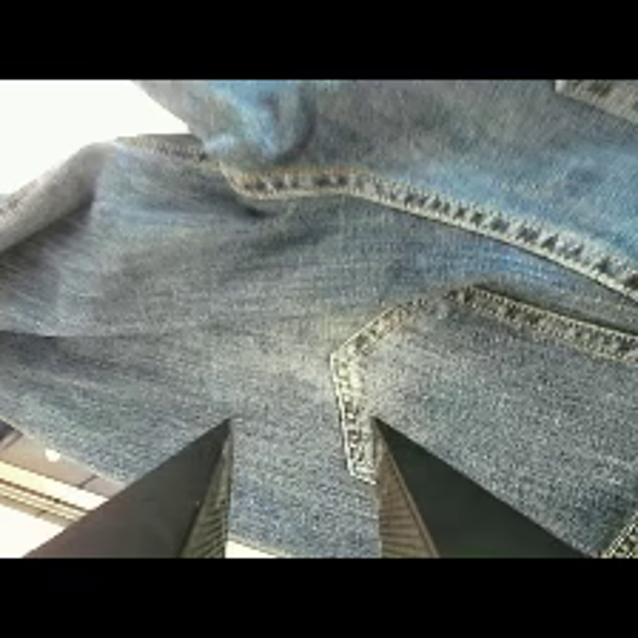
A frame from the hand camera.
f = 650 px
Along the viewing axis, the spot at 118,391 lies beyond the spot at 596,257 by 12.9 centimeters.
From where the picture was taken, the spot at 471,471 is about 31.1 centimeters away.
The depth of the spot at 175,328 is 33.9 centimeters.
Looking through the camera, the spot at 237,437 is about 35.6 centimeters away.
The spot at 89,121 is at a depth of 33.6 centimeters.
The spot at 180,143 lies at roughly 32.1 centimeters from the camera.
